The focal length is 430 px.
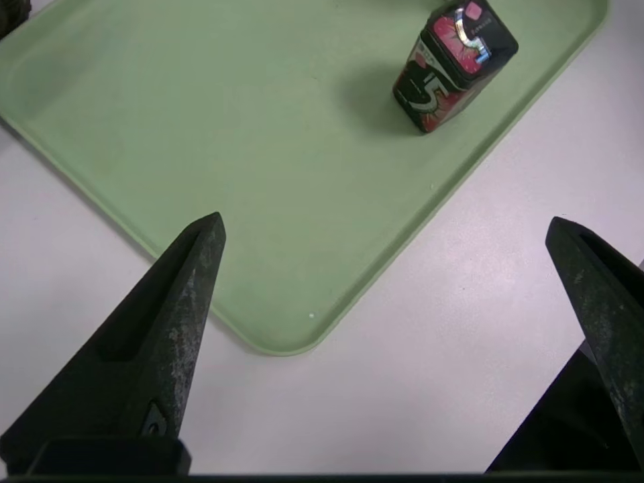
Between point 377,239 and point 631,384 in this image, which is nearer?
point 631,384

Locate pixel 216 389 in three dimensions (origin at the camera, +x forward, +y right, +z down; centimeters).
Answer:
(27.2, -6.5, 9.2)

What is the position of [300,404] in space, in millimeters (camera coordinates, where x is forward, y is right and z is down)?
(274, -13, 103)

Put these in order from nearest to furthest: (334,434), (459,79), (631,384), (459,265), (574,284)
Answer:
(631,384) < (574,284) < (459,79) < (334,434) < (459,265)

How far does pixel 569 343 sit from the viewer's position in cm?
29.1

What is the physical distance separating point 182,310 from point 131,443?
0.033 meters

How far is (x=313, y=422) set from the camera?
0.273 metres

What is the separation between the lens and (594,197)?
30.7 cm

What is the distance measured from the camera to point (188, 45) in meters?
0.297

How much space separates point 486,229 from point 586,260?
208mm

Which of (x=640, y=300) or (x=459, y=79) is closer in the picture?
(x=640, y=300)

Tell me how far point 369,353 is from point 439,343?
0.156 ft

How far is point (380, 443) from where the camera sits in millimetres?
274

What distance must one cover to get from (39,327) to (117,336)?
0.232 m

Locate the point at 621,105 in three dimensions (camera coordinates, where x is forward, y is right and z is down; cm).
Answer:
(31.9, 23.3, -10.6)

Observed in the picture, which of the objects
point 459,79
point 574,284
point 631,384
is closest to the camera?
point 631,384

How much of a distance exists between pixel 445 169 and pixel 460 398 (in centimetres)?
15.6

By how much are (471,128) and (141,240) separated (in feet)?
0.771

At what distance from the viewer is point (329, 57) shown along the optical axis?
304mm

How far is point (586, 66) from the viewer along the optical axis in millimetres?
321

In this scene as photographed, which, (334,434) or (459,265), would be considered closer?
(334,434)

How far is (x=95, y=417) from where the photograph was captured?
0.067 metres

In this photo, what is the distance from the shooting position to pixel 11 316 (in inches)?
10.60
